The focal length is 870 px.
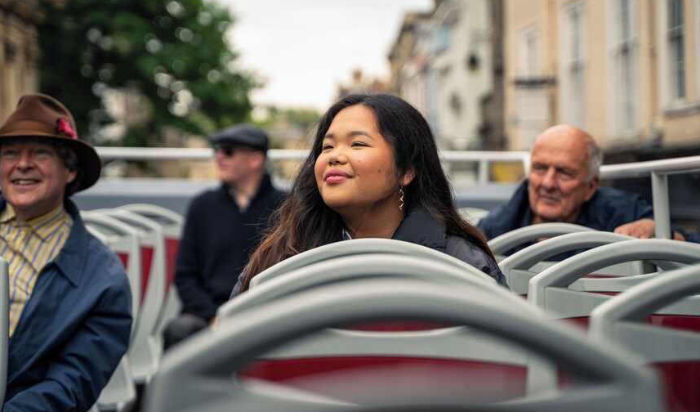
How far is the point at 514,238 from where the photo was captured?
2.90 m

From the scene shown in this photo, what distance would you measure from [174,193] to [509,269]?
5.39 meters

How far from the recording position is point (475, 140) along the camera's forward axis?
26005mm

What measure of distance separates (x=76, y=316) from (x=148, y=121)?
95.4 ft

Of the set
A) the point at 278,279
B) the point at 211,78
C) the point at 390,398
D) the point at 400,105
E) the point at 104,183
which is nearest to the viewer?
the point at 390,398

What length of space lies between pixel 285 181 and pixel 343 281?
21.5 ft

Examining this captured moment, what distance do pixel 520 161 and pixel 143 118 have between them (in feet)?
86.0

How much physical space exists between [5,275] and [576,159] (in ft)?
8.42

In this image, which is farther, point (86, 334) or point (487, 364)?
point (86, 334)

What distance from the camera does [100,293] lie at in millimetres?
2771

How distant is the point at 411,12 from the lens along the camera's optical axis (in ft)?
180

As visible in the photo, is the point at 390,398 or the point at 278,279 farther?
the point at 278,279

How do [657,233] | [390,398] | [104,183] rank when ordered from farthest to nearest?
[104,183] > [657,233] > [390,398]

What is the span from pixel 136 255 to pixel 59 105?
1.22 meters

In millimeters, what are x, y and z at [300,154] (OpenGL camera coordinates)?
(-211, 216, -3692)

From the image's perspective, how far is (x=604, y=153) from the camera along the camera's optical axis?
46.1 ft

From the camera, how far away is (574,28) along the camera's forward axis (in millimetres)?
16217

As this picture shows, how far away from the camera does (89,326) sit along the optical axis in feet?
8.99

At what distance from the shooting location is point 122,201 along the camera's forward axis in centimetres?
726

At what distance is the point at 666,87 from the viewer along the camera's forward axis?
1165cm

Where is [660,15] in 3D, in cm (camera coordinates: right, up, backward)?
(409, 251, -1157)

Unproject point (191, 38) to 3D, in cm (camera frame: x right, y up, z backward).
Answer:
(-570, 601, -3141)

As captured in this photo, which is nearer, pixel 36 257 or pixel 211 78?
pixel 36 257
